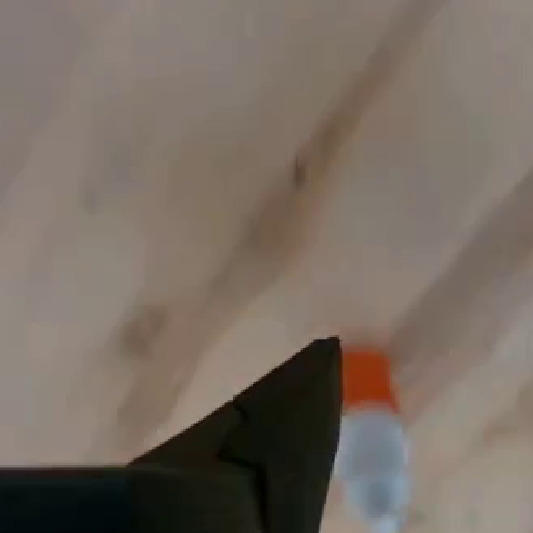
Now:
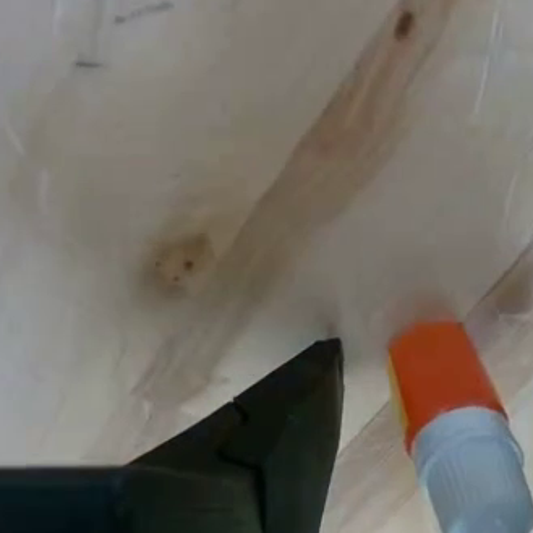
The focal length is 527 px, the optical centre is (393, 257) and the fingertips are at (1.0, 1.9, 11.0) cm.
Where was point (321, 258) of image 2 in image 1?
[259, 311]
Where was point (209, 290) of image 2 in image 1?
[169, 348]
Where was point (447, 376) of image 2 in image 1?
[367, 394]
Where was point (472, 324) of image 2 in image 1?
[391, 349]
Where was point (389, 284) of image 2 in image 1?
[318, 323]
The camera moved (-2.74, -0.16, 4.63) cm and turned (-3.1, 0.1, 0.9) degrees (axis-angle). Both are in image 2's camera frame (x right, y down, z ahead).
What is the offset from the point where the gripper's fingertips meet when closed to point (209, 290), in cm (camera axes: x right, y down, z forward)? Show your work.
In image 1: (169, 348)
Lens distortion: small
With the camera's turn undone = (169, 348) rotated by (3.1, -0.1, -0.9) degrees = (171, 322)
Parallax in x = 171 − 209 = -38 px
Pixels from centre = 171 − 393 = -222 px
Depth = (focal length × move right − pixels from centre × move ahead) ÷ parallax = (527 × (-2.74) − (-222) × 4.63) ÷ (-38) = (-1443.98 − (-1027.86)) ÷ (-38) = -416.12 ÷ (-38) = 11.0 cm
Right of the camera = (x − centre x) × depth ÷ focal length = (209 − 393) × 11.0 ÷ 527 = -3.8 cm
Down from the camera = (y − centre y) × depth ÷ focal length = (290 − 257) × 11.0 ÷ 527 = 0.7 cm
From the fingertips = (right, down, depth) − fingertips = (-3.8, 0.7, 11.0) − (1.0, 1.9, 11.0) = (-4.8, -1.2, 0.0) cm
Is that point where the fingertips would close? maybe
